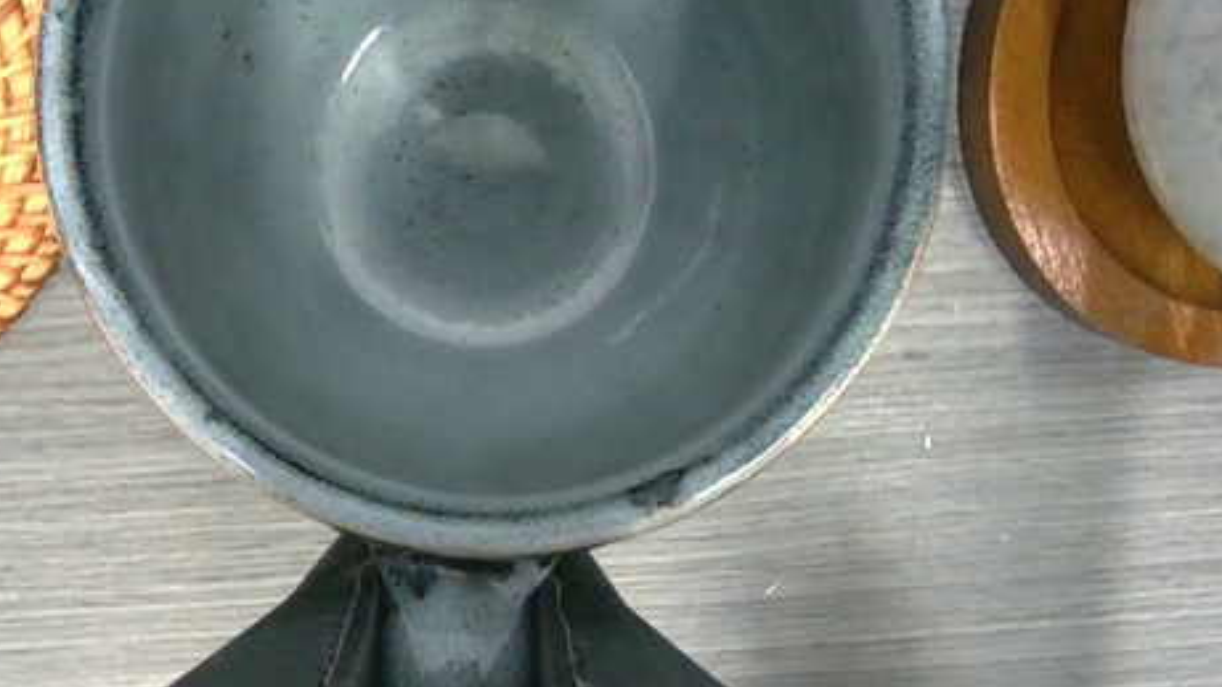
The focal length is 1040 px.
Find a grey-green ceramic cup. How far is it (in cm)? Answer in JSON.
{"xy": [494, 118], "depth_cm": 11.8}
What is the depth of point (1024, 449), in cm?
20.5
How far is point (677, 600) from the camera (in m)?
0.214
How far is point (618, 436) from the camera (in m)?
0.102
